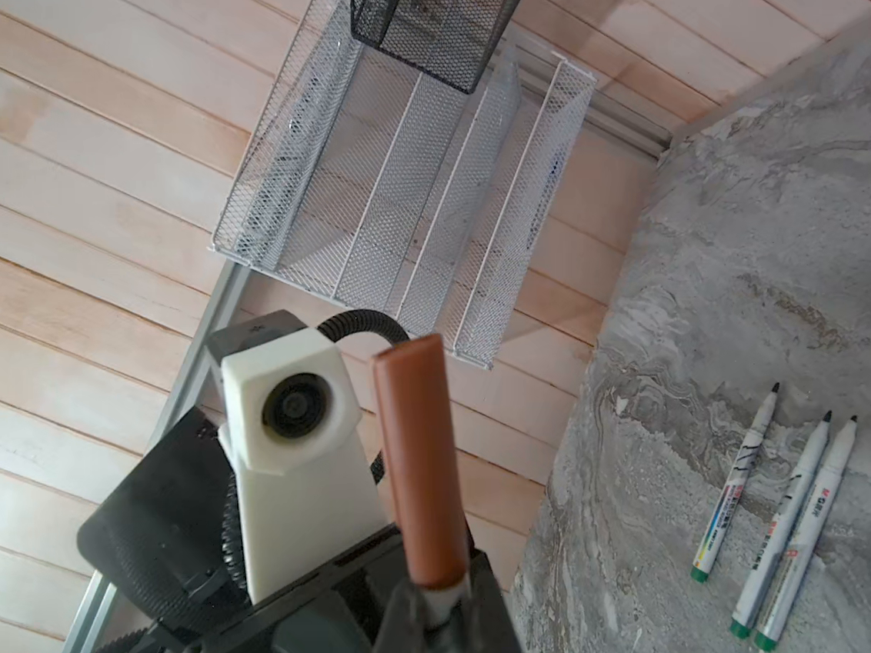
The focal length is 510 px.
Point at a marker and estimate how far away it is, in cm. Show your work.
Location: (751, 444)
Opposite edges: (696, 581), (775, 383)
Apparent span = √((775 − 696)² + (581 − 383)²) = 213 px
Real span ≈ 13.8 cm
Depth = focal length × real span ÷ apparent span = 510 × 13.8 ÷ 213 = 33.0 cm
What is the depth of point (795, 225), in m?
0.395
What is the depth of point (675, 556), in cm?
39.0
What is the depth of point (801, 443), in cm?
32.3
